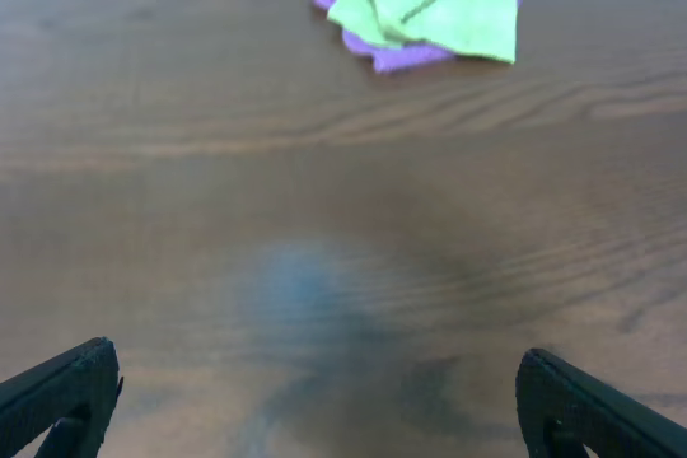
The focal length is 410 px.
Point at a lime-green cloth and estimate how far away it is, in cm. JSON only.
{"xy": [470, 26], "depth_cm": 38.5}
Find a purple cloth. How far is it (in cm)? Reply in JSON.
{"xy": [416, 55], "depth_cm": 38.1}
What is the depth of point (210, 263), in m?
0.271
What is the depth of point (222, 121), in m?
0.354
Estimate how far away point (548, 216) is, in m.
0.285
